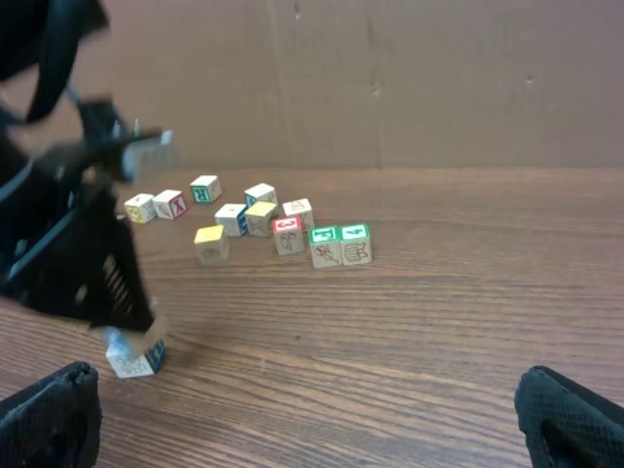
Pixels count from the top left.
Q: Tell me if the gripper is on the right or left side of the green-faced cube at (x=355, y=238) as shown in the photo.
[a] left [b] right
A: a
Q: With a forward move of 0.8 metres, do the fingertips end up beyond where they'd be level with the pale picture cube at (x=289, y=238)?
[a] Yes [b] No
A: a
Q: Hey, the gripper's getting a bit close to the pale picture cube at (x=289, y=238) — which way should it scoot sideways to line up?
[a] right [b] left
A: b
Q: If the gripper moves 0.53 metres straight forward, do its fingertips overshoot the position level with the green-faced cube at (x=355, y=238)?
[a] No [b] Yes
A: b
